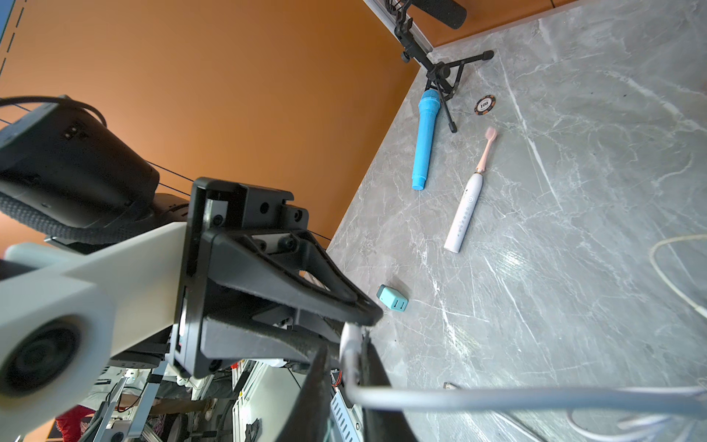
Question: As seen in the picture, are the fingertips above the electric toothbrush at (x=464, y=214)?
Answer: No.

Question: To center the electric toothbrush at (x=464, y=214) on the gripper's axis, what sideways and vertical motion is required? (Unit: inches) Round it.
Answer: Go 8 inches right and 4 inches down.

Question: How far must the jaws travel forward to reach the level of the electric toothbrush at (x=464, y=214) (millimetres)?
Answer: The electric toothbrush at (x=464, y=214) is 319 millimetres ahead.

